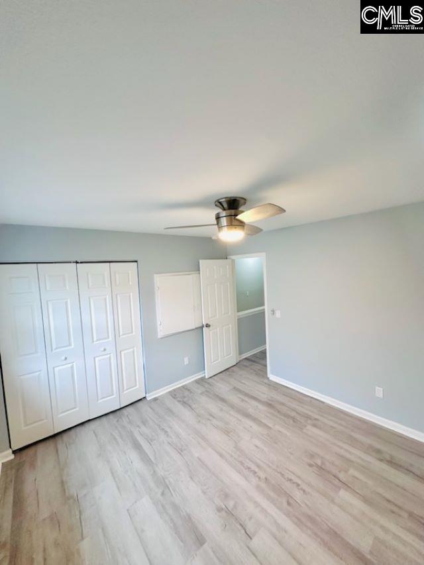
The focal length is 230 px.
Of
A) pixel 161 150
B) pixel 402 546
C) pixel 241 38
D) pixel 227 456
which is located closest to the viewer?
pixel 241 38

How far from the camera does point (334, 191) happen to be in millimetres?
1794

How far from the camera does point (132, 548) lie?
1.53 m

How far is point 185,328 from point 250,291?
75.4 inches

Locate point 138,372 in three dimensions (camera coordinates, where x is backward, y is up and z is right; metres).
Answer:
(-3.29, -1.28, -1.04)

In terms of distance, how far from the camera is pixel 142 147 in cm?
106

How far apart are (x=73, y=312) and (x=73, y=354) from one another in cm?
51

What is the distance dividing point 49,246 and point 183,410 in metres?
2.58

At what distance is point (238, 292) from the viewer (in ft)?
15.4

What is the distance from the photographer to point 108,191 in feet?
5.27

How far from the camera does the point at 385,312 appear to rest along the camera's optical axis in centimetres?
252

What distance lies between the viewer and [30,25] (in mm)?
518

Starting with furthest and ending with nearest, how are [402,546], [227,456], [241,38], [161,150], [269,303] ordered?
[269,303] > [227,456] > [402,546] > [161,150] > [241,38]

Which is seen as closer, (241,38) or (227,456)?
(241,38)

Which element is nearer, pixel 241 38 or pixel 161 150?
pixel 241 38

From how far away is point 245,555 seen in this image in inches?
57.5

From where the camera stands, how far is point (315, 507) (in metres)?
1.73

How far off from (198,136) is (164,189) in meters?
0.67

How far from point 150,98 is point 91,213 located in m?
1.63

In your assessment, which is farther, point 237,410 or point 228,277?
point 228,277

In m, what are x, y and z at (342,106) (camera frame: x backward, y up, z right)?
(-0.86, 0.65, 0.48)

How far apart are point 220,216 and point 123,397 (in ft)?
9.04

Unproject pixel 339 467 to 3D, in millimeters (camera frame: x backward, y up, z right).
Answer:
(-2080, -1662, 1147)
